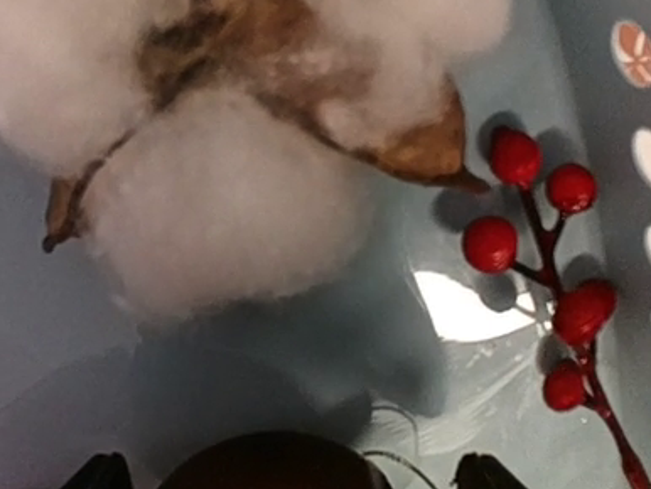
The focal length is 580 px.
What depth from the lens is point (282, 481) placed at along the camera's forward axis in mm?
87

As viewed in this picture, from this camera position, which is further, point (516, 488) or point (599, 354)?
point (599, 354)

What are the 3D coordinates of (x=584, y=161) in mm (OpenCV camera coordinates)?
(43, -13, 88)

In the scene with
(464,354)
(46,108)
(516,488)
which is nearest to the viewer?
(46,108)

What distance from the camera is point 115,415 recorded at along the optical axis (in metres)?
0.10

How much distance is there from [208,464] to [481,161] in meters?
0.07

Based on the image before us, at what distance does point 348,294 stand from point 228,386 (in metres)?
0.03

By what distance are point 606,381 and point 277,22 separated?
0.315 ft

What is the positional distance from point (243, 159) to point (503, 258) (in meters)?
0.05

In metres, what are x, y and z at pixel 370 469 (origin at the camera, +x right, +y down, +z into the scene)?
(0.008, 0.040, 0.097)

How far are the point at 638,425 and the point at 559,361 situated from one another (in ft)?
0.08

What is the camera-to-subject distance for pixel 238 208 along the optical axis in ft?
0.20

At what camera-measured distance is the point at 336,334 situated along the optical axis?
0.10 meters

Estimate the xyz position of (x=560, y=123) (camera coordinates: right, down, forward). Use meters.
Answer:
(0.039, -0.019, 0.087)

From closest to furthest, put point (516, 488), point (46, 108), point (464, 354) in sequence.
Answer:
point (46, 108) < point (516, 488) < point (464, 354)

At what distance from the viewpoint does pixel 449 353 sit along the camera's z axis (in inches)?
4.05

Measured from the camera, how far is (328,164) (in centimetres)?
6.2

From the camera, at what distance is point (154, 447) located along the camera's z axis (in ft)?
0.35

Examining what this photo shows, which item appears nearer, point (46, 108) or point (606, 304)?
point (46, 108)

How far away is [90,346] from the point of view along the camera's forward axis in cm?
9.8

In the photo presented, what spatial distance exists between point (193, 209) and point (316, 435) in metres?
0.06

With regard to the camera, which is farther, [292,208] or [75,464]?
[75,464]

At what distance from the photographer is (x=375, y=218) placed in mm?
91
